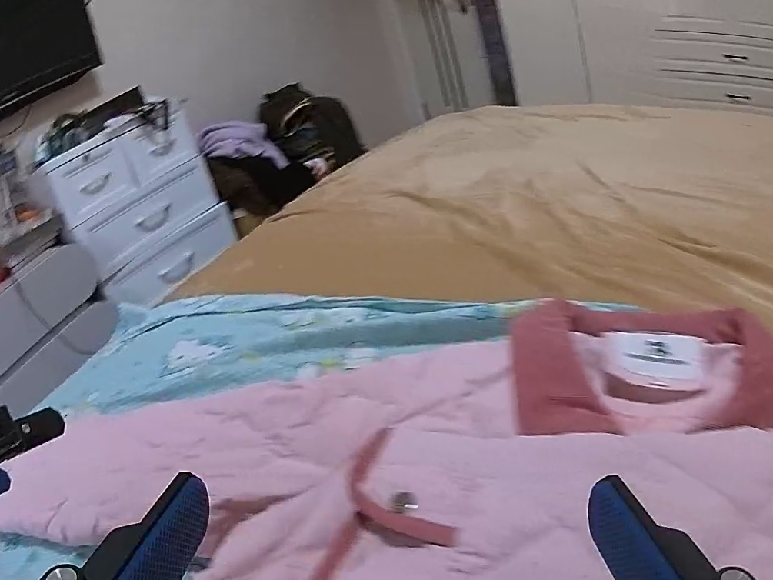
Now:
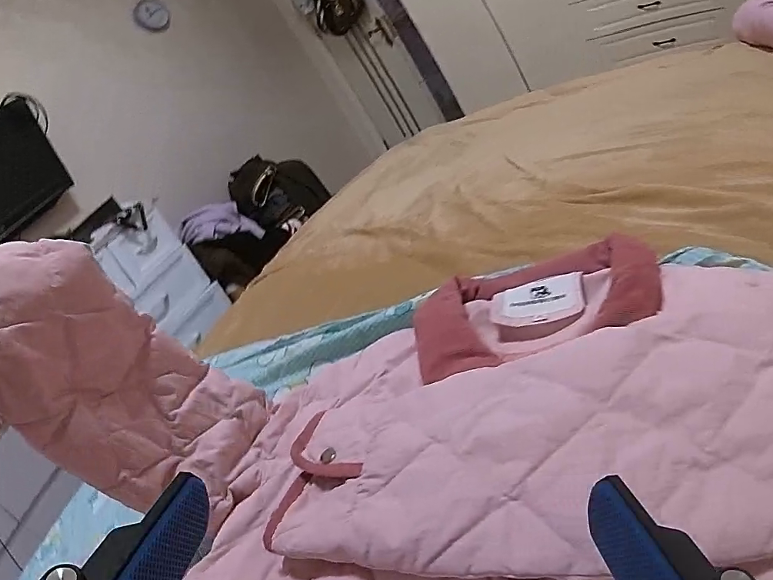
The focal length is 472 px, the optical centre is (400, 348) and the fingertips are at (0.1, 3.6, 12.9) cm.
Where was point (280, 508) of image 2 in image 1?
[328, 558]
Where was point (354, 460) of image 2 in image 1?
[442, 520]
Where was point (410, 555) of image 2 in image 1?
out of view
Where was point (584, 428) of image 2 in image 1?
[733, 549]
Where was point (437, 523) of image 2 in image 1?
out of view
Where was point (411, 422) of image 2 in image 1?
[521, 487]
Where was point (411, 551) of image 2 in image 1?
out of view
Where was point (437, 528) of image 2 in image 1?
out of view
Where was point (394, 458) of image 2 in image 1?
[504, 535]
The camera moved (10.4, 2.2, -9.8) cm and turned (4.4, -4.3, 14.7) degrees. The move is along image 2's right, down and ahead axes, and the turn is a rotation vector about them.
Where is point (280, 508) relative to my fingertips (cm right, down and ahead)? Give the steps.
Same point in image 1: (328, 558)
Lens distortion: large, but it has little effect on this depth
With the camera's turn undone = (328, 558) rotated by (-4.4, 4.3, -14.7) degrees = (424, 609)
Disparity in x = 424 − 280 = 144 px
Pixels from centre = 424 − 400 = 24 px
Depth = (focal length × move right − pixels from centre × move ahead) ÷ disparity = (472 × 10.4 − 24 × (-9.8)) ÷ 144 = (4908.8 − (-235.2)) ÷ 144 = 5144 ÷ 144 = 35.7 cm
Right of the camera ≈ -9.7 cm
Down from the camera ≈ 12.9 cm
Offset = (right, down, depth) − fingertips = (-9.7, 12.9, 35.7) − (0.1, 3.6, 12.9) = (-9.8, 9.3, 22.8) cm
Between the fingers? no
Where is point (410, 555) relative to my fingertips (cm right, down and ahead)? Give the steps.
Same point in image 1: out of view, so can't triangulate
Depth by eye ≈ 25.8 cm
Right of the camera ≈ 0.6 cm
Down from the camera ≈ 12.2 cm
Offset = (right, down, depth) − fingertips = (0.6, 12.2, 25.8) − (0.1, 3.6, 12.9) = (0.5, 8.6, 12.9) cm
Between the fingers? no
